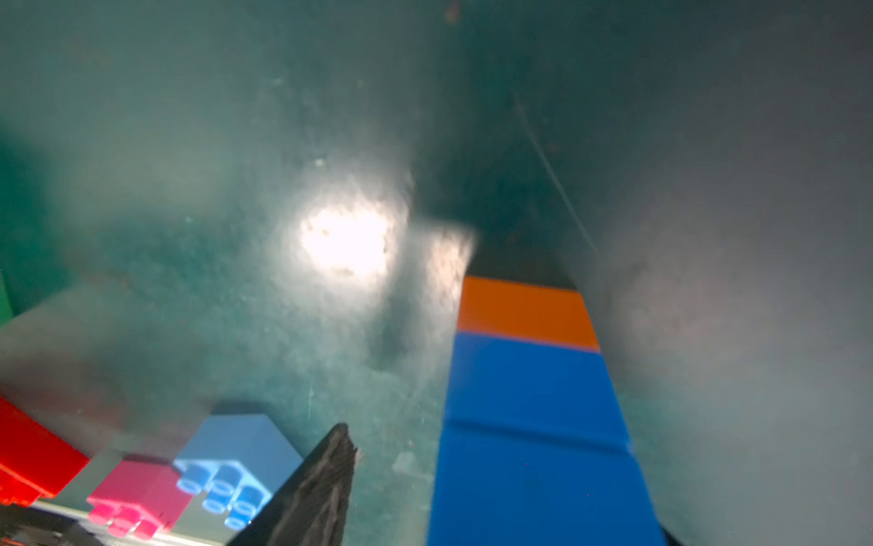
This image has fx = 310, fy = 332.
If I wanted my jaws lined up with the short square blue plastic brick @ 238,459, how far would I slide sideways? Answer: Left: 8.2 cm.
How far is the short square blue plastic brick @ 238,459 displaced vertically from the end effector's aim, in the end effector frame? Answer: Down: 3.0 cm.
